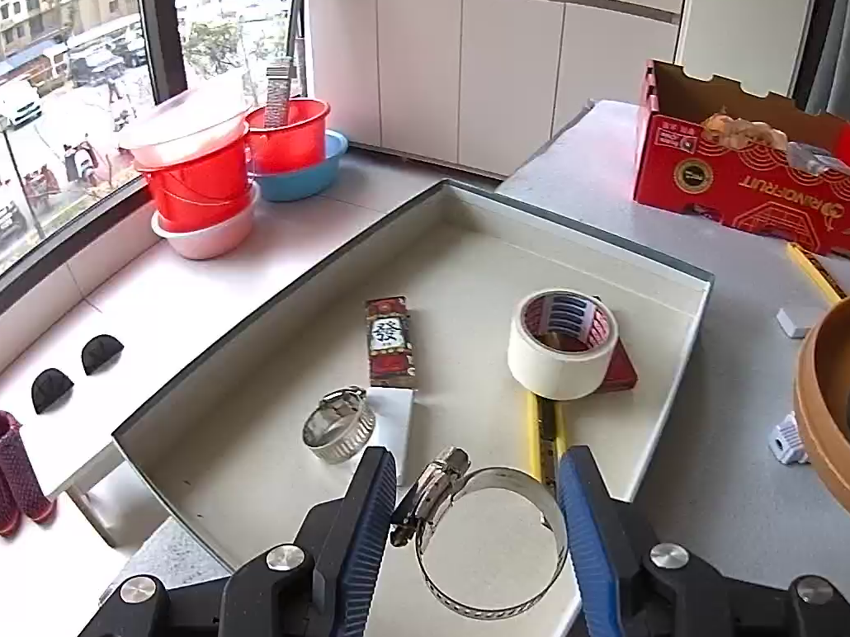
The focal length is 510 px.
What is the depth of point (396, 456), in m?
0.22
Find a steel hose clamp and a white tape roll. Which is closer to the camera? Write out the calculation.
Steel hose clamp: pixel (448, 479), depth: about 12.5 cm
White tape roll: pixel (550, 371), depth: about 23.5 cm
Compare the depths: 12.5 < 23.5
Answer: steel hose clamp
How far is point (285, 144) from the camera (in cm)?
133.9
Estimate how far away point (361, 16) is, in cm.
129.4
